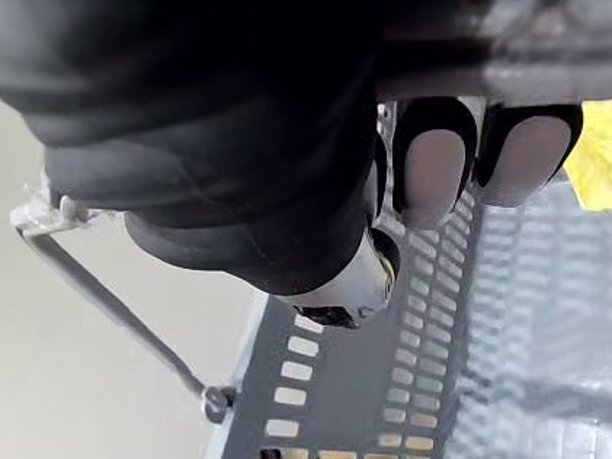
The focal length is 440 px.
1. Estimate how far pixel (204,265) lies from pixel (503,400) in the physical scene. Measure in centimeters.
About 25.6 cm.
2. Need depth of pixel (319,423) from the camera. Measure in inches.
Somewhere near 8.7 in.
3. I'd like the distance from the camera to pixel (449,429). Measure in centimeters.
It's roughly 27.9 cm from the lens.
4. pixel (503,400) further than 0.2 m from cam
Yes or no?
Yes.
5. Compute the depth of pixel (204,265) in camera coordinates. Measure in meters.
Around 0.077 m.
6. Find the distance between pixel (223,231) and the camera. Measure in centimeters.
6.9 cm.
